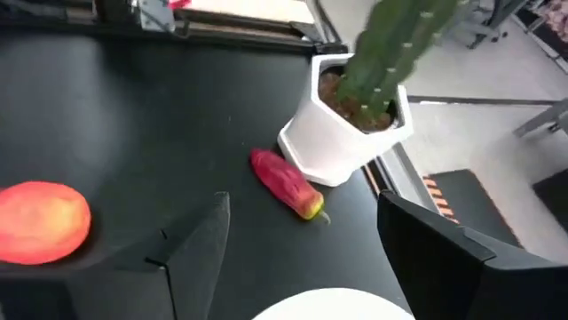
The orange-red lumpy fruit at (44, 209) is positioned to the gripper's left.
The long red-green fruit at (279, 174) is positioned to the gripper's left.
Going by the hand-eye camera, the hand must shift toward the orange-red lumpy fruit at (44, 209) down.
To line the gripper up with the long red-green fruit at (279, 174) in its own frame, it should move 0.015 m left and 0.096 m down.
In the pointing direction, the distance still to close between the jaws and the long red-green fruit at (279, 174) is 0.248 m.
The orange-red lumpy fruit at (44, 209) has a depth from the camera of 0.237 m.
